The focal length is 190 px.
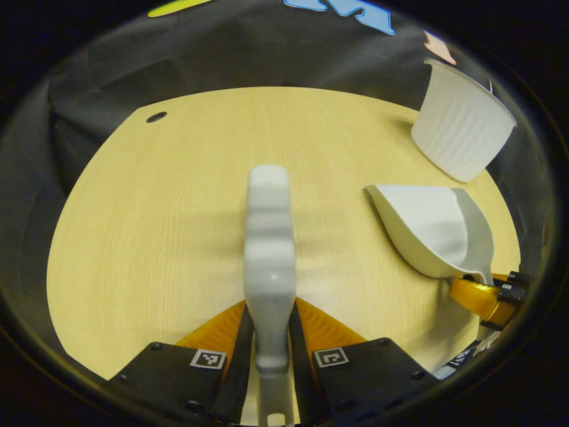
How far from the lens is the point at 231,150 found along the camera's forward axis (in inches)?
10.96

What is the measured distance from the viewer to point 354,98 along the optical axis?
45.5 cm

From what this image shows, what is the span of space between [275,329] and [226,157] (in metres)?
0.26

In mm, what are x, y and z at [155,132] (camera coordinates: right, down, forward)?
(-277, -205, 309)

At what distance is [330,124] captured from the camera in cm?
34.3

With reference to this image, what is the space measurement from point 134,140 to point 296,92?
1.450ft

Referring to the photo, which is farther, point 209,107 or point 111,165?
point 209,107

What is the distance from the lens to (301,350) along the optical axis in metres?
0.07

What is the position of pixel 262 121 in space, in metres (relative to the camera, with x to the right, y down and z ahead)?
(-0.040, -0.207, 0.332)

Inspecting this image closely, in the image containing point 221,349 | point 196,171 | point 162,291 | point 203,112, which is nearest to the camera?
point 221,349

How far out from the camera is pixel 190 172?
25.0 centimetres

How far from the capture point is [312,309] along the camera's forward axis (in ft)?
0.40

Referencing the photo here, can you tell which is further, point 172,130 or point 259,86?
point 259,86

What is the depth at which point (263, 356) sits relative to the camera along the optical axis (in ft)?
0.30

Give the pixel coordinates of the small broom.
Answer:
(269, 237)

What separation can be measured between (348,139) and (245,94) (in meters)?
0.31

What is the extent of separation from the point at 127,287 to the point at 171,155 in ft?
0.81

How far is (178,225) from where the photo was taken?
0.670 feet
